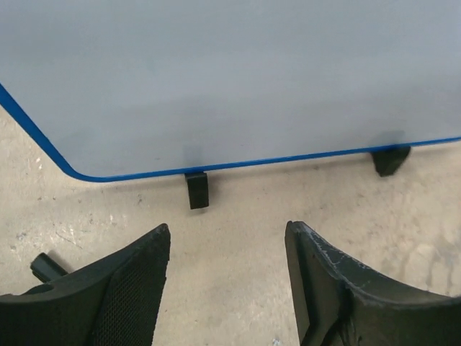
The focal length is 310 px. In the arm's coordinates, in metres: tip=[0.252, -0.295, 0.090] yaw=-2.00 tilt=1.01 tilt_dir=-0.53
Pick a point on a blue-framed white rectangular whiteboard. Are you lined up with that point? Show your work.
Blue-framed white rectangular whiteboard: pixel (150, 88)
Where the gripper would land if lowered straight down: (220, 225)
Gap right in the picture ≈ -0.039 m
Gap up in the picture ≈ 0.058 m
Picture right, in the arm's axes = (cos(yaw), sin(yaw)) = (cos(-2.00), sin(-2.00)) = (-0.416, -0.909)
Picture up, in the arm's axes = (-sin(yaw), cos(yaw)) = (0.909, -0.416)
Move = gap right * picture right + gap up * picture up = -0.039 * (-0.416, -0.909) + 0.058 * (0.909, -0.416) = (0.069, 0.011) m
New position = tip + move = (0.252, -0.295) + (0.069, 0.011) = (0.321, -0.284) m
Distance to move = sqrt(0.069^2 + 0.011^2) = 0.070 m
Lined up (within 0.02 m)? 0.070 >= 0.02, so no
